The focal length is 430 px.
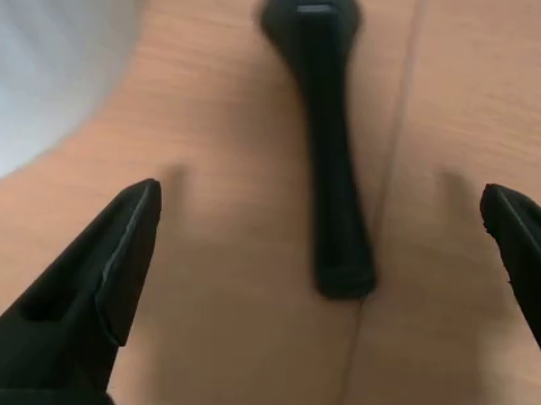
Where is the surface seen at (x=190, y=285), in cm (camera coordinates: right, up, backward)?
(-2.7, -2.9, -15.1)

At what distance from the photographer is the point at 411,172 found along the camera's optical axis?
17.5cm

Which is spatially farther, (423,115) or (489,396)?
(423,115)

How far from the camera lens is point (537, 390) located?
136 mm

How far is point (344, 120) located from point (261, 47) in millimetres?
57

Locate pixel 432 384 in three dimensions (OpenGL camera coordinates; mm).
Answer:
(53, -60, -137)

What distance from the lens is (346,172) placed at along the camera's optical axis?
159 mm

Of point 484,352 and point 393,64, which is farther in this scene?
point 393,64

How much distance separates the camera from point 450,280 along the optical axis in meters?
0.153

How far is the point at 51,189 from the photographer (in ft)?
0.546

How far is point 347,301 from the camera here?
0.149 metres

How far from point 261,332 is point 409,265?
5.9cm

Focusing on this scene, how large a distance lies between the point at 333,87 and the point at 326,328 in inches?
3.68

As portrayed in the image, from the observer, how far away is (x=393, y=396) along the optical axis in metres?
0.136

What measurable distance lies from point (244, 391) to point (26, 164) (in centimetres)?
11.9

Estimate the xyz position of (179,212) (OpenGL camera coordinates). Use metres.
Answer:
(-0.034, -0.004, -0.164)

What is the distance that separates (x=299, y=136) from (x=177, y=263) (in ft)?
0.234

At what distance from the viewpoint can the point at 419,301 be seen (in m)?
0.149

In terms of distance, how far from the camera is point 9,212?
0.533 feet

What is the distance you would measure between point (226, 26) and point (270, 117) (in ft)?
0.170
